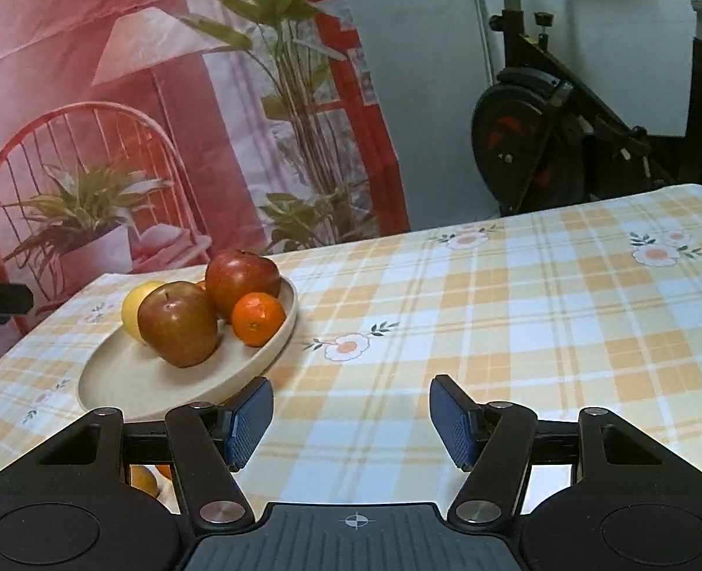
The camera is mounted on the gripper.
- In this photo, does the spot at pixel <307, 170> lie less than 190 cm from the point the shot was taken from? True or false?
- True
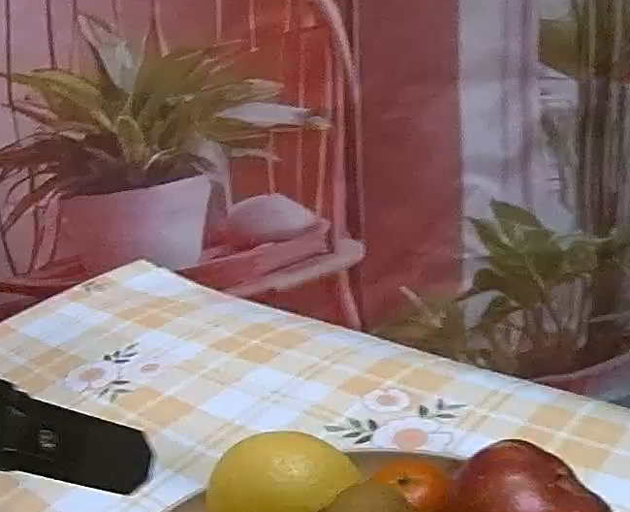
- In this photo, does the spot at pixel <241, 422> lie less than 60 cm from the point the shot was taken from? True or false?
- True
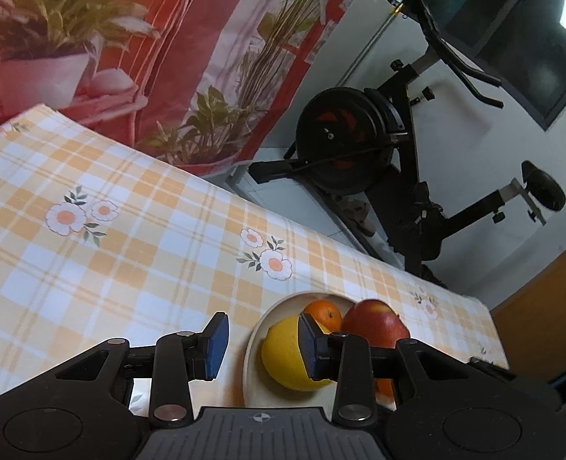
- In this photo, does the spot at pixel <457, 167> lie less than 70 cm from the point the shot was taken from? True or false?
- False
